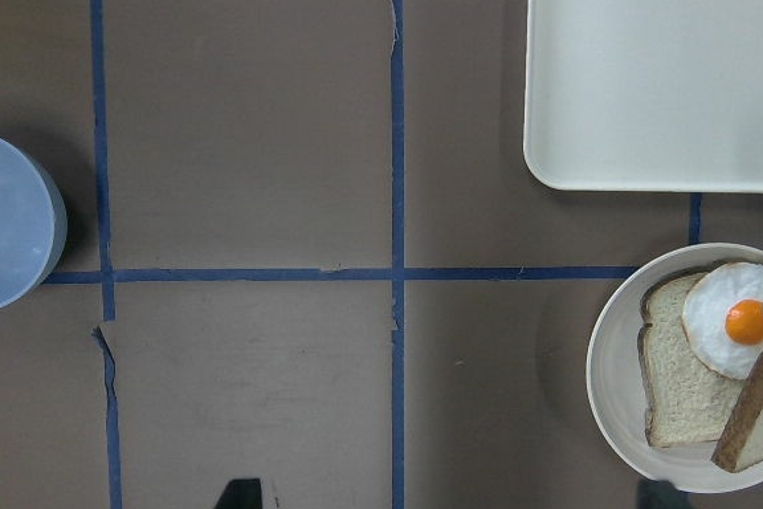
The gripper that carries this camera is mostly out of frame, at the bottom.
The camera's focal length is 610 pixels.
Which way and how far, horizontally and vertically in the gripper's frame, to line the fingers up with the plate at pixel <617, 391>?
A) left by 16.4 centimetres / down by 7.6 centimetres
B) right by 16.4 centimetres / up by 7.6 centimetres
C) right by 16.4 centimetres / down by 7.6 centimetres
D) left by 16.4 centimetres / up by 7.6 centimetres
C
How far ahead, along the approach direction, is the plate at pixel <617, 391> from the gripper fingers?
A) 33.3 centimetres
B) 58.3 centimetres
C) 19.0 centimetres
A
